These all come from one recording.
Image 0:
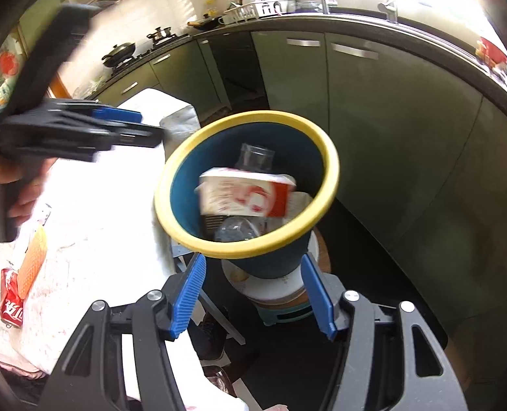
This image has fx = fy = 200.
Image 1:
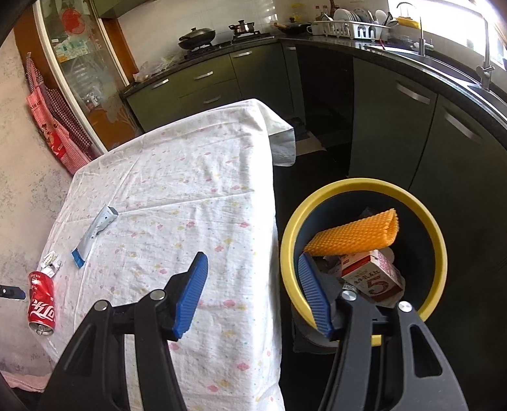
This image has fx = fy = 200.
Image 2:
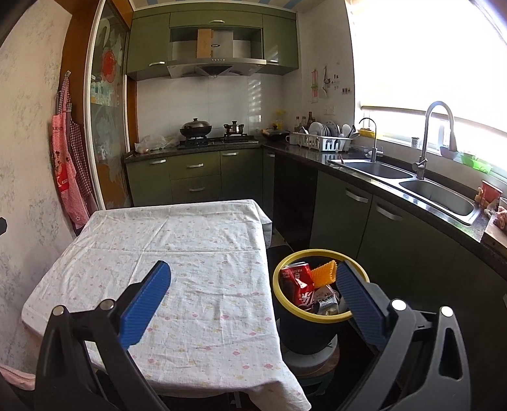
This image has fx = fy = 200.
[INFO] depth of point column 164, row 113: 185.2 centimeters
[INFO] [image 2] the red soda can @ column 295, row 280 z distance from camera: 41.0 centimeters
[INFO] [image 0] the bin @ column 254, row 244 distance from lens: 17.3 centimeters
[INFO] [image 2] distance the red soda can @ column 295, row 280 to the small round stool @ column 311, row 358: 28.3 centimeters
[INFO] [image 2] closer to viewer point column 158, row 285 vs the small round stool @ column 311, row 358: point column 158, row 285
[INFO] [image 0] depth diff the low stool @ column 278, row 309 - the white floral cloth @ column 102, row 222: 27.2 centimeters
